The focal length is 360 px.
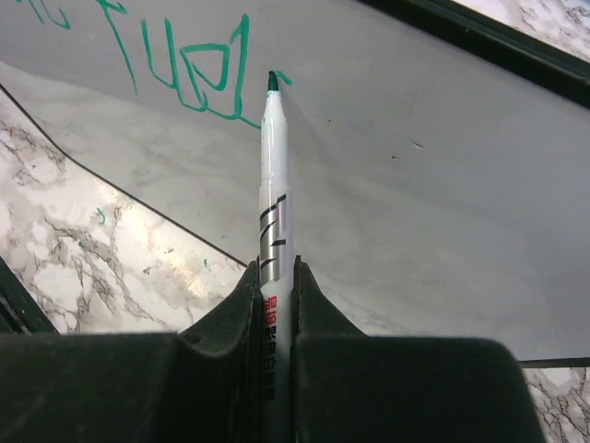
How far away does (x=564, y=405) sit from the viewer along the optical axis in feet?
1.046

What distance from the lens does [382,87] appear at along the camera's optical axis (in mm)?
100

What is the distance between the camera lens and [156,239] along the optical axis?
0.366 meters

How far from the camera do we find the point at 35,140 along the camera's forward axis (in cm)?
38.9

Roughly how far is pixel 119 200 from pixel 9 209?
0.404 ft

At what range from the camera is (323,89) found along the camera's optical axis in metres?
0.111

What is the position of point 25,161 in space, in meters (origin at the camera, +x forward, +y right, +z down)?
(0.387, -0.295, -0.067)

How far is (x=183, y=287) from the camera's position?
358mm

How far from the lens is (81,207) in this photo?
0.376 m

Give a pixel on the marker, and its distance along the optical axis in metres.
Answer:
(270, 175), 0.101 metres

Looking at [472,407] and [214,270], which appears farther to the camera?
[214,270]

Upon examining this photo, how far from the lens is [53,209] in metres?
0.378

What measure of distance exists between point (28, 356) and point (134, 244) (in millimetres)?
363

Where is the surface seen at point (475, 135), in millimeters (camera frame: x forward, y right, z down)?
(99, 49, -24)

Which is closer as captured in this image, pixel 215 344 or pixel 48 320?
pixel 215 344

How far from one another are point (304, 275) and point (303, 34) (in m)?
0.075

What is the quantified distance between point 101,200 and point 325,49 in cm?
34.9

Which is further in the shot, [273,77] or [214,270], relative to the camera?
[214,270]
